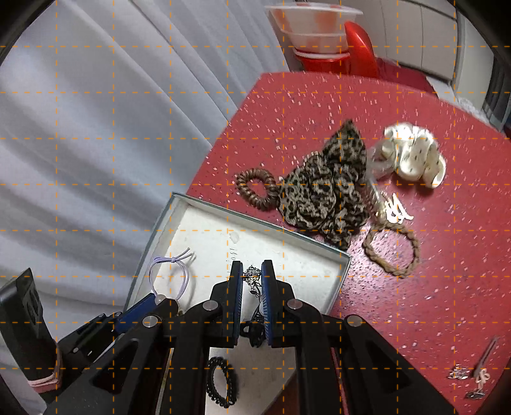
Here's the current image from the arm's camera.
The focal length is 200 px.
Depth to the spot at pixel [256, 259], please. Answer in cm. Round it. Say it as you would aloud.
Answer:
nineteen centimetres
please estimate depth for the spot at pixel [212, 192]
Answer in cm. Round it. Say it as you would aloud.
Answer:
twenty-five centimetres
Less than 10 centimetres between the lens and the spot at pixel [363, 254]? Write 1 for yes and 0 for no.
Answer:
0
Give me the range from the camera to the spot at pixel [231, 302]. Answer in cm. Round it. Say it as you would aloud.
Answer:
eight centimetres
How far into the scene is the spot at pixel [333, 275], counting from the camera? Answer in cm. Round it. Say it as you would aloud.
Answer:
sixteen centimetres
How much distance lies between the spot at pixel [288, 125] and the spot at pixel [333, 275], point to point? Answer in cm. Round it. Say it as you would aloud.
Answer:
twenty centimetres
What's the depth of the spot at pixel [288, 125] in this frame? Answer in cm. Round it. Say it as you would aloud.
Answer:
twenty-five centimetres
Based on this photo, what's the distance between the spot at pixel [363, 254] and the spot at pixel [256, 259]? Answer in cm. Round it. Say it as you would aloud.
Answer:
ten centimetres
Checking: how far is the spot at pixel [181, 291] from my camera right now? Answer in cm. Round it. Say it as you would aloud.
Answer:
twenty-one centimetres
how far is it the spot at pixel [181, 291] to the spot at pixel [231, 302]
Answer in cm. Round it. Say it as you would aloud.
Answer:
fifteen centimetres
